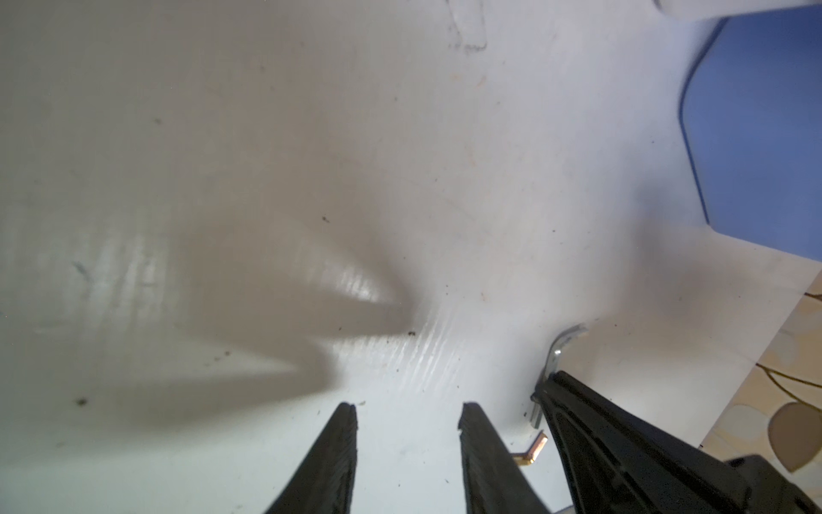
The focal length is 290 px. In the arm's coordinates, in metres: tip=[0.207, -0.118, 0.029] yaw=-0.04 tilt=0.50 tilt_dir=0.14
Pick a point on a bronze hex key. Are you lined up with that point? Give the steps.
Bronze hex key: pixel (534, 451)
Going straight down, the gripper lands at: (379, 374)
Gap right in the picture ≈ 0.109 m
Gap up in the picture ≈ -0.109 m
Picture right, in the arm's axes = (cos(yaw), sin(yaw)) = (cos(-0.04), sin(-0.04)) = (0.999, -0.040)
Picture up, in the arm's axes = (-sin(yaw), cos(yaw)) = (0.040, 0.999)
Move = gap right × picture right + gap up × picture up = 0.109 × (0.999, -0.040) + (-0.109) × (0.040, 0.999) = (0.105, -0.113) m
Target = tip + move = (0.207, -0.118) + (0.105, -0.113) = (0.312, -0.231) m
Distance to move = √(0.105² + (-0.113)²) = 0.154 m
Lined up (within 0.02 m)? 0.154 ≥ 0.02, so no
